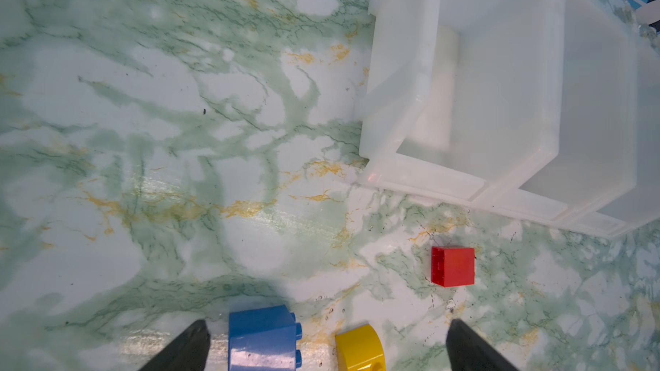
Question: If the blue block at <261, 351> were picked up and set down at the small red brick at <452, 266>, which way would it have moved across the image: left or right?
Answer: Right

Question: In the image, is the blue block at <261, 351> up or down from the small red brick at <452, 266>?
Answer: Down

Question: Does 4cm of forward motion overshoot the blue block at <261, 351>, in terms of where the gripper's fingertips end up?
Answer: Yep

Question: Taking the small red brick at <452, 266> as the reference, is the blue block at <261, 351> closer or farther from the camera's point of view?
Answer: Closer

